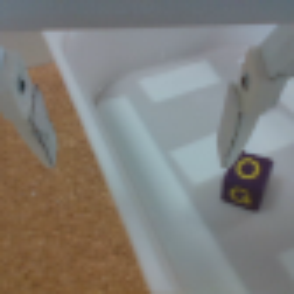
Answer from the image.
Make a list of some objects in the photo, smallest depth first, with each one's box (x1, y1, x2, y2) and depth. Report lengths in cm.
- purple cube: [220, 154, 273, 210]; 31.9 cm
- white plastic tray: [46, 24, 294, 294]; 43.7 cm

